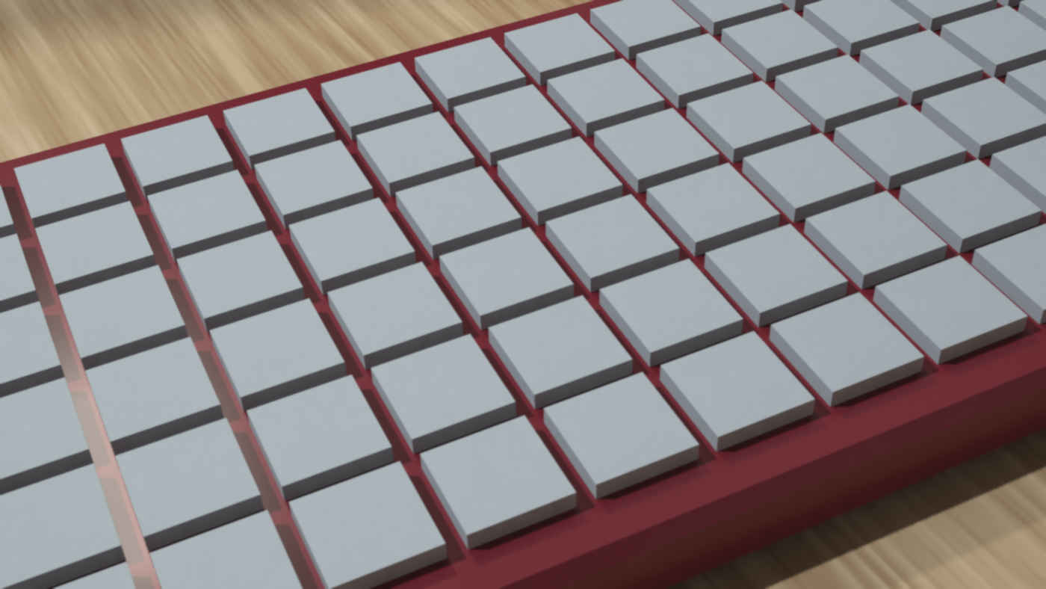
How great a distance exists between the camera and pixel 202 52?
12.18 inches

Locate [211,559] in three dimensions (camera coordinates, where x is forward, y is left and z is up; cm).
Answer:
(18.4, 4.0, -3.4)

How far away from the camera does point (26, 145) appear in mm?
285

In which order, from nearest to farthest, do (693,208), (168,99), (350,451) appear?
(350,451), (693,208), (168,99)

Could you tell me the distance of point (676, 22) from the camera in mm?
280

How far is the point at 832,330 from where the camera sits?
0.697 feet

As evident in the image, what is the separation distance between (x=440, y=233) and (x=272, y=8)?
0.114m

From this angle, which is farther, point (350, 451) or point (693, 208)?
point (693, 208)

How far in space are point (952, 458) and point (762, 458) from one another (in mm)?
32

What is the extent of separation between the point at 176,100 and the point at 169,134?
42 mm

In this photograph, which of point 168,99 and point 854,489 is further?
point 168,99

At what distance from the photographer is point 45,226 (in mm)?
237

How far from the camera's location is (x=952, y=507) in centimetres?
20.8

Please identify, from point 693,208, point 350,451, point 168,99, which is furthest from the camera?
point 168,99

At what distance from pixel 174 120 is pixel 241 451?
0.087 metres

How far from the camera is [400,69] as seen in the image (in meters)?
0.270

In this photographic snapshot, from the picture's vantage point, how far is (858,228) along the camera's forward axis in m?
0.230

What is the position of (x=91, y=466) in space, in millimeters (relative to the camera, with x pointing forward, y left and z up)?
(197, 60, -24)

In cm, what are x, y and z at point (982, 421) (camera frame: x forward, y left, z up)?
(20.7, -6.7, -1.9)

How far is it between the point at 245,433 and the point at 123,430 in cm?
1.7

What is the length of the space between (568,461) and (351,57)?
0.451ft

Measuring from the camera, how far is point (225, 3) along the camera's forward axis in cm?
32.5
